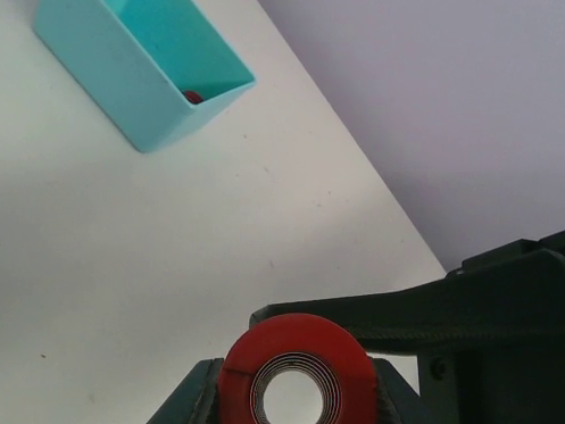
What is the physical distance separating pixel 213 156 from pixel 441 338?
33.6 centimetres

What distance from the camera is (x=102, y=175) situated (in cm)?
31.9

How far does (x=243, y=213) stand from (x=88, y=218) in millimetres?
146

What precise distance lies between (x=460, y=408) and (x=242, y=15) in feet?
1.95

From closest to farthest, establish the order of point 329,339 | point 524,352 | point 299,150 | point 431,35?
point 329,339 < point 524,352 < point 299,150 < point 431,35

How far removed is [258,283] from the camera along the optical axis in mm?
374

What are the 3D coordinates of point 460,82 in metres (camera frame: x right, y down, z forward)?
(0.247, -0.179, 0.614)

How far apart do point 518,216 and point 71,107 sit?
583 millimetres

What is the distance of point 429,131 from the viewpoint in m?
0.65

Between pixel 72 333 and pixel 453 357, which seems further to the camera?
pixel 72 333

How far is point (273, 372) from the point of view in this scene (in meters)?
0.09

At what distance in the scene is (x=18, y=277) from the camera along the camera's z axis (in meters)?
0.24

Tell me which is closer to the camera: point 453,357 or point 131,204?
point 453,357

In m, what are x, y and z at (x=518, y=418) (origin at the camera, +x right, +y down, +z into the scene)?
(0.063, 0.055, 0.114)

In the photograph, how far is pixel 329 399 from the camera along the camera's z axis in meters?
0.07

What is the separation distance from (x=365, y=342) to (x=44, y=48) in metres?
0.34

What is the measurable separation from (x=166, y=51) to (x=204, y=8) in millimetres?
173

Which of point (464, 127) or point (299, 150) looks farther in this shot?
point (464, 127)

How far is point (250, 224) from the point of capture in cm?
40.6

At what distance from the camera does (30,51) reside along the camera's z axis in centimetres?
33.0

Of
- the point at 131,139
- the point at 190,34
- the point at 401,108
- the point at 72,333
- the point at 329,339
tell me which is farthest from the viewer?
the point at 401,108

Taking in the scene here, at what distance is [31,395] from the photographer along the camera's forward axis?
22.0 cm

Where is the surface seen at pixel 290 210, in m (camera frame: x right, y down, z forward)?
(0.009, -0.001, 0.461)
